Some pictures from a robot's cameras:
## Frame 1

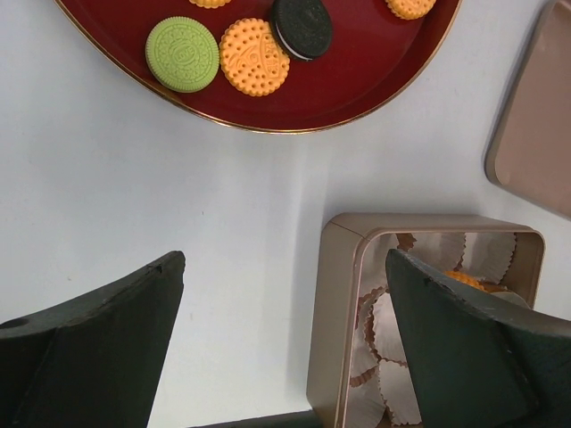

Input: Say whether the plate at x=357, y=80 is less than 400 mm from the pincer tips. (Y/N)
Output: Y
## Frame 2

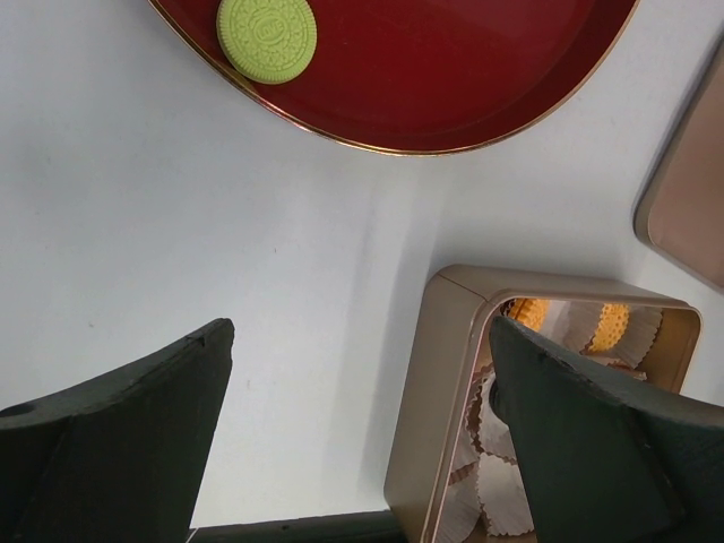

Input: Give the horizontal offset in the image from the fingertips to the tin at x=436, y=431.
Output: 42 mm right
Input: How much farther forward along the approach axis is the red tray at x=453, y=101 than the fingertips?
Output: 149 mm
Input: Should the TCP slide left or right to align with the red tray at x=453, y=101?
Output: Right
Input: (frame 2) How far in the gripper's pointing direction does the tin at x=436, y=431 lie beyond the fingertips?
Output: 9 mm
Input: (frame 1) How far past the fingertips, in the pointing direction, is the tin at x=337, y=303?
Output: 31 mm
